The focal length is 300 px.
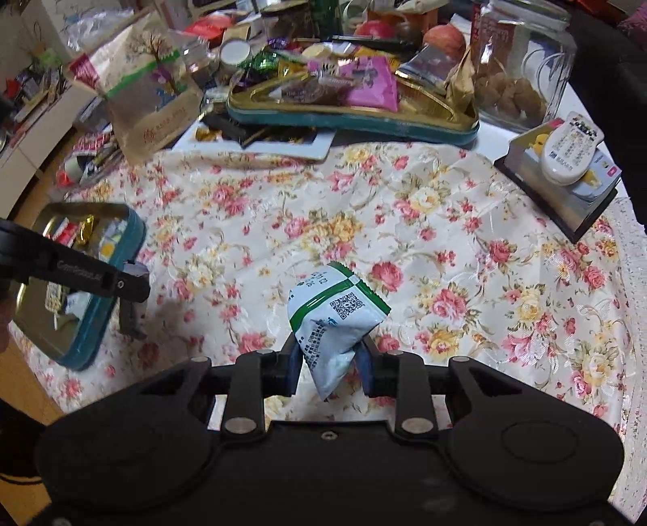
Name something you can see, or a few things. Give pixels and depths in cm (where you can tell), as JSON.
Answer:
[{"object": "brown paper bag", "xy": [149, 105], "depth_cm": 33.7}, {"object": "glass jar", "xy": [521, 68]}, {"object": "larger teal tin", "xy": [364, 121], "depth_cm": 29.5}, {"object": "floral cloth", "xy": [445, 242], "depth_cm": 25.1}, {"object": "box", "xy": [539, 179], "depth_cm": 24.9}]

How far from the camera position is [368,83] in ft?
0.950

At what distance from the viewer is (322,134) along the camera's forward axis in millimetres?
319

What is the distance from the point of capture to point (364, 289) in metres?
0.127

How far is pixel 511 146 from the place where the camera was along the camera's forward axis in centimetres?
26.3

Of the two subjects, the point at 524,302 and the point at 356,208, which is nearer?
the point at 524,302

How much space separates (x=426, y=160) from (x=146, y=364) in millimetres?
334

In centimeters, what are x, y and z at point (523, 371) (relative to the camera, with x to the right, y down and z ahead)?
(14.8, 8.2, 18.9)

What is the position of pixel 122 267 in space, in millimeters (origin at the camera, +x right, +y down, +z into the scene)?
(-230, 2, 275)

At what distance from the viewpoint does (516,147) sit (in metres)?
0.257

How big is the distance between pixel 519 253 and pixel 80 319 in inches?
17.00

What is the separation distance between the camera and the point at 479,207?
255 mm

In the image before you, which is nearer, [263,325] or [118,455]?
[118,455]

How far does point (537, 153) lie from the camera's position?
24.7 cm

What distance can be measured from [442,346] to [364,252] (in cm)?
10.0

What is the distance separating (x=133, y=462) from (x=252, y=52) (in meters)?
0.540

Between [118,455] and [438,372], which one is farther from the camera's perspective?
[438,372]

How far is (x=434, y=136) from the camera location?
0.295 meters
